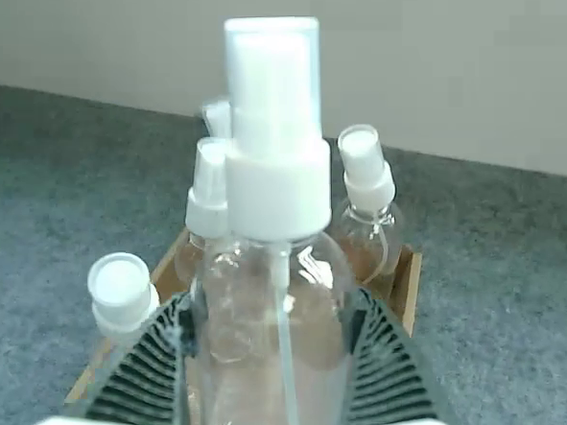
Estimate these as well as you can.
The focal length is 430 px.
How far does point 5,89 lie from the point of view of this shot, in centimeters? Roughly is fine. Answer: It's about 52 cm away.
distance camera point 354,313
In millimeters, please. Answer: Looks like 109 mm.
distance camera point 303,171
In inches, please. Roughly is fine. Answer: Somewhere near 3 in.
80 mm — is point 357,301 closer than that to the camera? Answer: No.
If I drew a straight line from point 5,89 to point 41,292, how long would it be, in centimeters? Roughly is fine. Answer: About 33 cm.
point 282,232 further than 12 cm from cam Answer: No.
